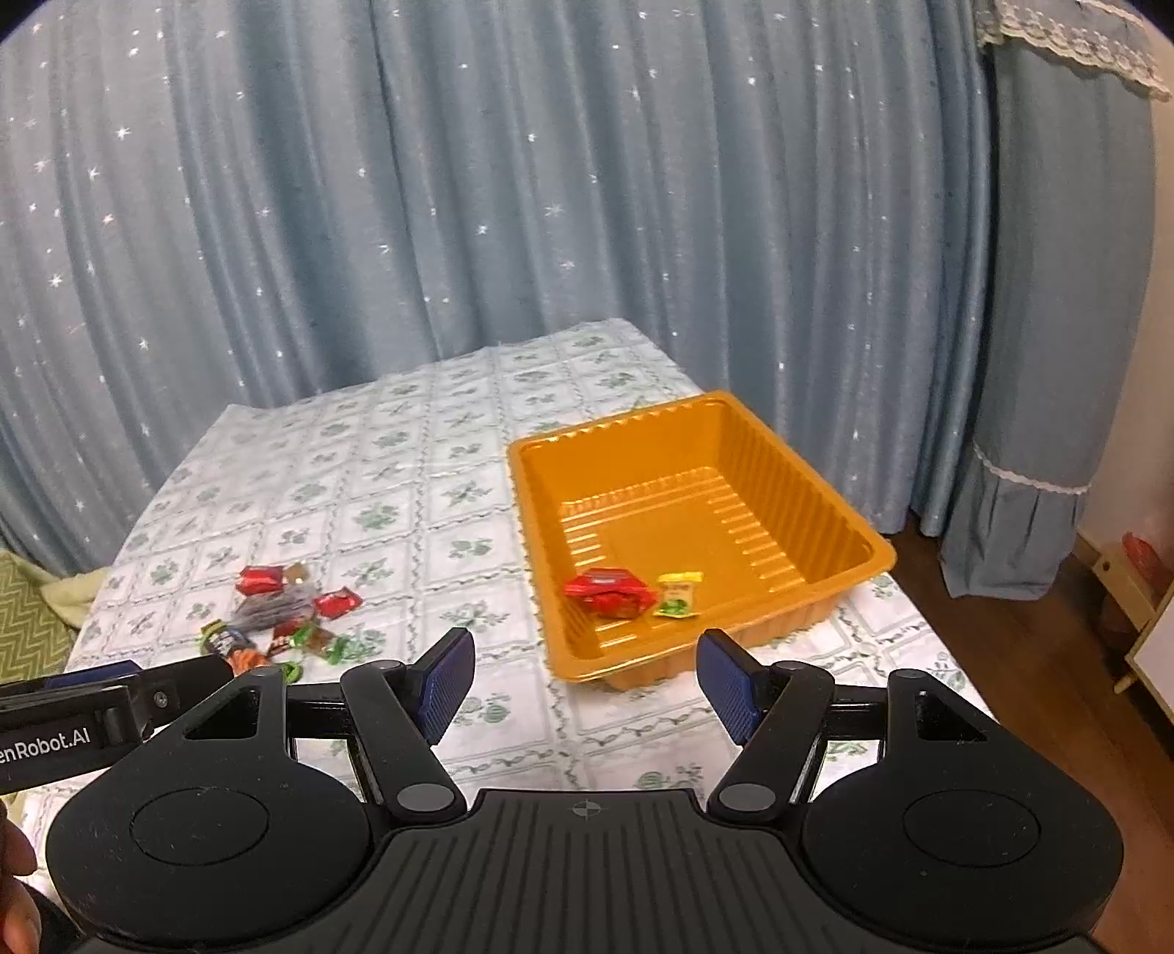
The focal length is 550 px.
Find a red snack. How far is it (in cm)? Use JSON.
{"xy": [613, 594], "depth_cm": 35.2}
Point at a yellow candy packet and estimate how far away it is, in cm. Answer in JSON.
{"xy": [679, 588], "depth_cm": 38.6}
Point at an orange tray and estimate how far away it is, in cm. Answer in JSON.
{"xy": [682, 485], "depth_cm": 50.5}
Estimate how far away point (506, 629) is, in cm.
39.8
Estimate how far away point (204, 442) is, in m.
0.801
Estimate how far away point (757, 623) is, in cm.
28.7
